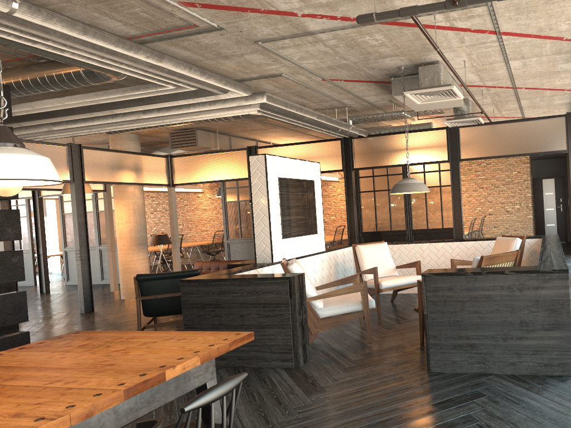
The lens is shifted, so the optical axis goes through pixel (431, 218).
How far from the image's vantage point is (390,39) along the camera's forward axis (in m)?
4.75

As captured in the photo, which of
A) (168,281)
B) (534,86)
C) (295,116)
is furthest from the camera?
(534,86)

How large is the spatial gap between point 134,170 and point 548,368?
27.5 feet

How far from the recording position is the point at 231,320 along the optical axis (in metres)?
4.28

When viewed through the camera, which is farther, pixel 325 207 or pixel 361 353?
pixel 325 207

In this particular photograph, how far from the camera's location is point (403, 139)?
8.18 m

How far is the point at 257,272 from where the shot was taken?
519 centimetres

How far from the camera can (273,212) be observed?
18.2 ft

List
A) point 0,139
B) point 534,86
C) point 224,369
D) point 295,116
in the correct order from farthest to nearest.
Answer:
point 534,86
point 295,116
point 224,369
point 0,139

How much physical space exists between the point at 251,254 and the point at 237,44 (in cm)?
648

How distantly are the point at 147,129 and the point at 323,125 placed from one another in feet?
8.24

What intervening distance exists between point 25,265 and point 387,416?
43.8 ft

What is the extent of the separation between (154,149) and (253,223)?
611cm

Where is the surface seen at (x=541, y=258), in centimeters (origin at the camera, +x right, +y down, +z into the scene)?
(100, 37, 426)

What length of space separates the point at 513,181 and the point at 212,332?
1071 cm

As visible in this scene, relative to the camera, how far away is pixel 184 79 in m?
4.38

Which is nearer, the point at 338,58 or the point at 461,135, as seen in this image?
the point at 338,58

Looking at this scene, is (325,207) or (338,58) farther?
(325,207)

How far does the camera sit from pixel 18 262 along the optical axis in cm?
434

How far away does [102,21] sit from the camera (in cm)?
391

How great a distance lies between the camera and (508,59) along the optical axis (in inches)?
222

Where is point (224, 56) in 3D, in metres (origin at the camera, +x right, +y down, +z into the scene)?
(-2.21, -1.72, 4.93)

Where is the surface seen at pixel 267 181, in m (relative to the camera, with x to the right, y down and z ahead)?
(-1.94, -0.43, 5.46)
